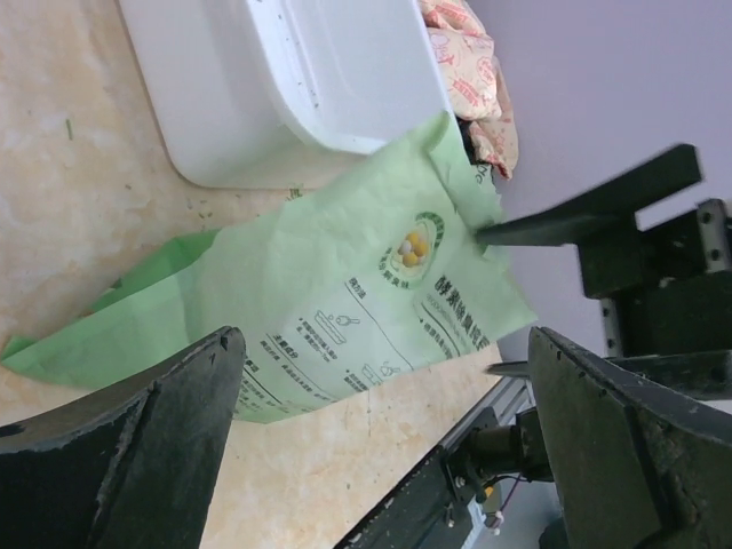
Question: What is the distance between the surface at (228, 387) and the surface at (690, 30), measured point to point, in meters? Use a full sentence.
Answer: The direct distance between the surface at (228, 387) and the surface at (690, 30) works out to 0.942 m.

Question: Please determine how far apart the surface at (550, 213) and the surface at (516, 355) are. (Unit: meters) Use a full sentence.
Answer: distance from the surface at (550, 213) to the surface at (516, 355) is roughly 0.738 m

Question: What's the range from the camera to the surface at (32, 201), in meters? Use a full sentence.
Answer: The surface at (32, 201) has a depth from the camera of 0.302 m.

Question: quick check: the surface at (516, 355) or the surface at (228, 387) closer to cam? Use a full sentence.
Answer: Of the surface at (516, 355) and the surface at (228, 387), the one in front from the camera's view is the surface at (228, 387).

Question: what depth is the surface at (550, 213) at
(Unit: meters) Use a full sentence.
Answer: The surface at (550, 213) lies at roughly 0.274 m from the camera.

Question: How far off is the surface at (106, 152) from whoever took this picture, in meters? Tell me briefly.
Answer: The surface at (106, 152) sits 0.351 m from the camera.

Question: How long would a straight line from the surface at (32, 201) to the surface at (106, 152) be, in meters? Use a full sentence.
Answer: The surface at (106, 152) lies at a distance from the surface at (32, 201) of about 0.067 m.

